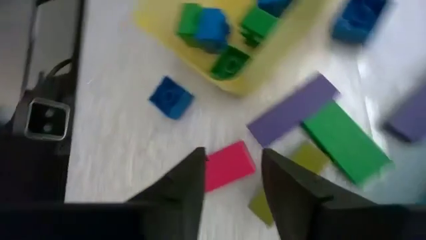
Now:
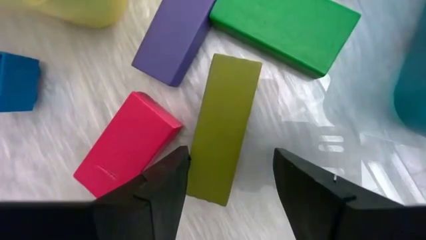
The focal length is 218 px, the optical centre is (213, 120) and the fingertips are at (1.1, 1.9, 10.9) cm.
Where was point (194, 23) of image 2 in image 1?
[291, 120]
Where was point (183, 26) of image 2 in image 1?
[286, 119]
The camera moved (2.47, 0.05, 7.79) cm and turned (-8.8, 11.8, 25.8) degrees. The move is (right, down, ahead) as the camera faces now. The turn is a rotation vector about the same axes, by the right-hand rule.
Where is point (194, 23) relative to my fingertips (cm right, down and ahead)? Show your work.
Match in image 1: (291, 120)
Lens distortion: small
With the camera's turn undone = (291, 120) rotated by (8.8, -11.8, -25.8) degrees = (231, 65)
Disparity in y = 65 - 23 = 42 px
Pixels from centre = 65 - 120 = -55 px
Depth = (focal length * move down - pixels from centre * move ahead) / disparity = (218 * 0.05 - (-55) * 7.79) / 42 = (10.9 - (-428.45)) / 42 = 439.35 / 42 = 10.5 cm
Right of the camera = (x - centre x) * depth / focal length = (194 - 213) * 10.5 / 218 = -0.9 cm
Down from the camera = (y - centre y) * depth / focal length = (23 - 120) * 10.5 / 218 = -4.7 cm
Offset = (right, down, depth) - fingertips = (-0.9, -4.7, 10.5) - (1.1, 1.9, 10.9) = (-2.0, -6.6, -0.4) cm
Between the fingers? no
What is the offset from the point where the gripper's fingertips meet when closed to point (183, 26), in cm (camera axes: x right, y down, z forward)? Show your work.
Match in image 1: (286, 119)
Lens distortion: small
With the camera's turn undone = (286, 119) rotated by (8.8, -11.8, -25.8) degrees = (226, 66)
Disparity in x = 226 - 183 = 43 px
Pixels from centre = 226 - 213 = 13 px
Depth = (focal length * move right - pixels from centre * move ahead) / disparity = (218 * 2.47 - 13 * 7.79) / 43 = (538.46 - 101.27) / 43 = 437.19 / 43 = 10.2 cm
Right of the camera = (x - centre x) * depth / focal length = (183 - 213) * 10.2 / 218 = -1.4 cm
Down from the camera = (y - centre y) * depth / focal length = (26 - 120) * 10.2 / 218 = -4.4 cm
Offset = (right, down, depth) - fingertips = (-1.4, -4.4, 10.2) - (1.1, 1.9, 10.9) = (-2.5, -6.3, -0.7) cm
Between the fingers? no
